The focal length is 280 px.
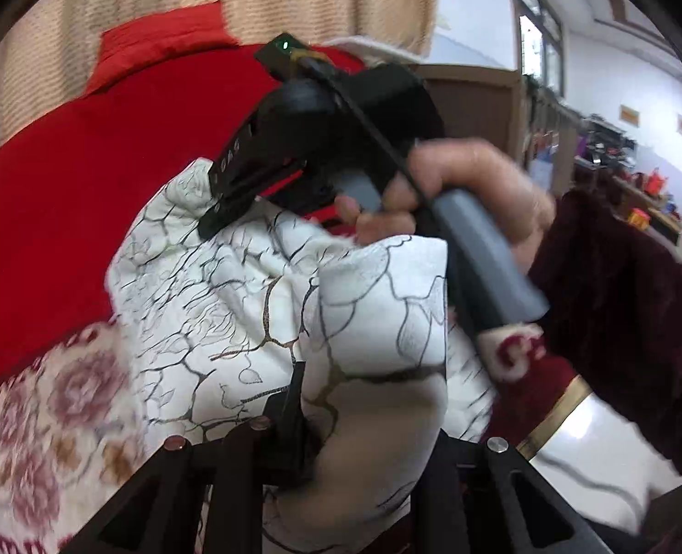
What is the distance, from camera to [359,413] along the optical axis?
63 mm

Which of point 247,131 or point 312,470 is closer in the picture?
point 312,470

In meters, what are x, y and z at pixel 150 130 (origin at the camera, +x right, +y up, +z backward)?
(-0.389, 0.314, -0.427)

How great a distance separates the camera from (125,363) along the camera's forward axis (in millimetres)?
267

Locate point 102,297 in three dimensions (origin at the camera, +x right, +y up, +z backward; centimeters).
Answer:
(-42.6, -2.7, -36.8)

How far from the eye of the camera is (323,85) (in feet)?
0.304

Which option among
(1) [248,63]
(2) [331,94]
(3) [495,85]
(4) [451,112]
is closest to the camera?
(2) [331,94]

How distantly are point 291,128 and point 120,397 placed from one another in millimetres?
328

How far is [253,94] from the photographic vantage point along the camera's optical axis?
509 millimetres

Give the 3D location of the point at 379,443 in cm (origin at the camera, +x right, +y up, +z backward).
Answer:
(1.0, -3.9, -5.8)

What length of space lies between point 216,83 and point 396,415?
687 mm

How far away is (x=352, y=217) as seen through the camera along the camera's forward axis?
0.409 ft

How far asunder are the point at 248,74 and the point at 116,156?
34.0 cm

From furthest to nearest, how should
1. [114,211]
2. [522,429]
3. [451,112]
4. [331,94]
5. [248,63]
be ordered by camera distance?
[451,112], [248,63], [114,211], [522,429], [331,94]

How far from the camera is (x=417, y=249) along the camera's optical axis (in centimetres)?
6.8

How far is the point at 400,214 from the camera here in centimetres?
11.1

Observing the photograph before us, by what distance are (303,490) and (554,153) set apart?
135.0cm

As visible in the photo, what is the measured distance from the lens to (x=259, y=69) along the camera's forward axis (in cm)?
50.9

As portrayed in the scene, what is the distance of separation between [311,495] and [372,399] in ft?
0.109

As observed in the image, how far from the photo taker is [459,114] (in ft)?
2.554

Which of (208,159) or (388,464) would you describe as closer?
(388,464)

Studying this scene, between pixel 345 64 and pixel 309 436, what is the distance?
2.840 ft

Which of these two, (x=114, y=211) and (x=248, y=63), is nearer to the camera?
(x=114, y=211)
